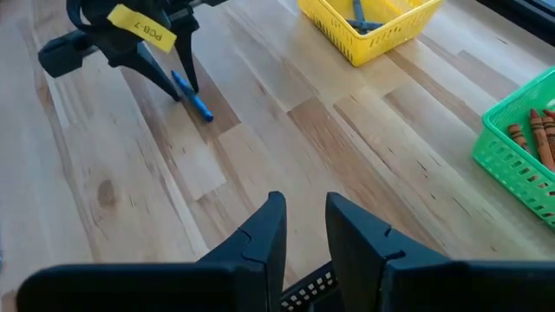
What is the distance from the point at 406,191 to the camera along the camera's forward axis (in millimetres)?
250

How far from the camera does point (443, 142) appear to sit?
0.266 metres

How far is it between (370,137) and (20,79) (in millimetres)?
448

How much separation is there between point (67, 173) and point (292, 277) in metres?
0.259

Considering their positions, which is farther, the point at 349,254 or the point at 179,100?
the point at 179,100

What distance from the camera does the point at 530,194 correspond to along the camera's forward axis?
0.217m

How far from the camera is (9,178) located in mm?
301

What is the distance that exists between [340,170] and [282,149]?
0.060 metres

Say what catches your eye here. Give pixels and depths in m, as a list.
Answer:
- yellow tag [137,25]: 0.211 m

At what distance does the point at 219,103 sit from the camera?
1.030 feet

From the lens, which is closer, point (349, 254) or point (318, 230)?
point (349, 254)

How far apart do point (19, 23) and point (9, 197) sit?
29.0 centimetres

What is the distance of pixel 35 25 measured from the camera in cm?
41.0

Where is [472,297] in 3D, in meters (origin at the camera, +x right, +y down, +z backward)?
(0.024, 0.018, -0.036)

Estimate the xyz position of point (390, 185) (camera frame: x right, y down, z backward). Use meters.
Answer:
(0.097, 0.027, -0.253)

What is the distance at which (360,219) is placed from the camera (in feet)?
0.264

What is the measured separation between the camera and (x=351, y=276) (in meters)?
0.078

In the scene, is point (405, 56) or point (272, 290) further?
point (405, 56)
